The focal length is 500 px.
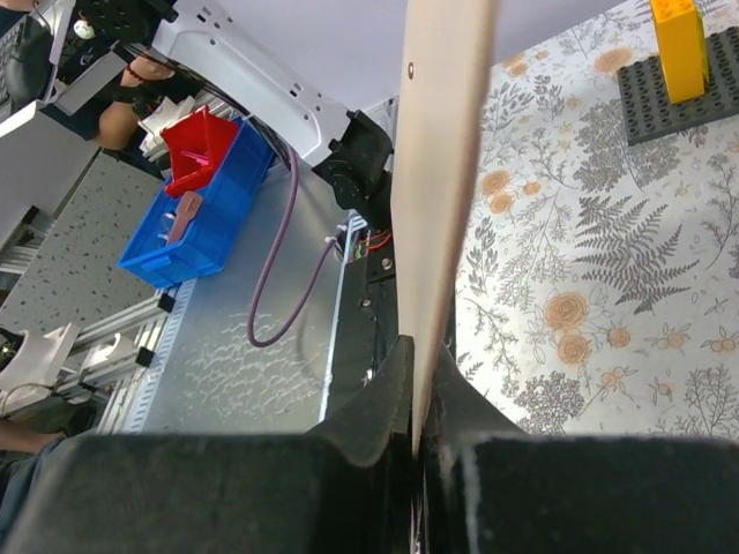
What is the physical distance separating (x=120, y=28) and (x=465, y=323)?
423 mm

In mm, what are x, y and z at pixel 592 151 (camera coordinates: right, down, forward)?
(249, -140, 535)

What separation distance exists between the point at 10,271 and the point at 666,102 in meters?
2.359

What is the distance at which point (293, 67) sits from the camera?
0.852 metres

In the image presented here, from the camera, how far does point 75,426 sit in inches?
34.38

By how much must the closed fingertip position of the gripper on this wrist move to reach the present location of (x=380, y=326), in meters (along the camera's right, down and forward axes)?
(-0.002, 0.036, 0.423)

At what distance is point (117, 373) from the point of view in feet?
2.835

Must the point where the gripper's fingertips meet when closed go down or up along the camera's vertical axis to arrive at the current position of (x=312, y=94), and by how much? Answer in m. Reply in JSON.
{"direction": "up", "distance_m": 0.214}

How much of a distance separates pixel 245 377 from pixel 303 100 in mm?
356

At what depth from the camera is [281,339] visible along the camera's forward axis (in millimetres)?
669

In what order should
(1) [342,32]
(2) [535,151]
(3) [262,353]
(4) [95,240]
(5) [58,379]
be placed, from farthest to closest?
(4) [95,240] → (5) [58,379] → (1) [342,32] → (3) [262,353] → (2) [535,151]

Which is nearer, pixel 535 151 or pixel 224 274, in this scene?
pixel 535 151

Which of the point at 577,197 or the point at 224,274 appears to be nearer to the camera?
the point at 577,197

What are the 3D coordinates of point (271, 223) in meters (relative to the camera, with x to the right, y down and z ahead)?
(-0.162, -0.090, 0.865)

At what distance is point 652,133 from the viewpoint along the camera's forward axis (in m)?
0.491

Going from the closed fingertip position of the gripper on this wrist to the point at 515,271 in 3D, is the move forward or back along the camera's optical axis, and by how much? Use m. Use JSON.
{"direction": "forward", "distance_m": 0.359}

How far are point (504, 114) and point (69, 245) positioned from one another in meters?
2.115

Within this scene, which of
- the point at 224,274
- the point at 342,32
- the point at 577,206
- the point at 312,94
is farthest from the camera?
the point at 224,274

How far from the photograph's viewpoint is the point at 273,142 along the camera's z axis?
37.01 inches

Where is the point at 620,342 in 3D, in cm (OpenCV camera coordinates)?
(21.1, 5.5, 39.9)

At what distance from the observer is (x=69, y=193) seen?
2.365 metres

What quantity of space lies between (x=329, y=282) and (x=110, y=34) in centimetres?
35.3

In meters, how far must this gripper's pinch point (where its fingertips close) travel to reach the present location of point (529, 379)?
0.318

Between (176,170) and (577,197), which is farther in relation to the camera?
(176,170)

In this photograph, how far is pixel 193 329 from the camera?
2.687 ft

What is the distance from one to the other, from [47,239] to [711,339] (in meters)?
2.402

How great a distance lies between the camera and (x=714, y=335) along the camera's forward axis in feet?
1.173
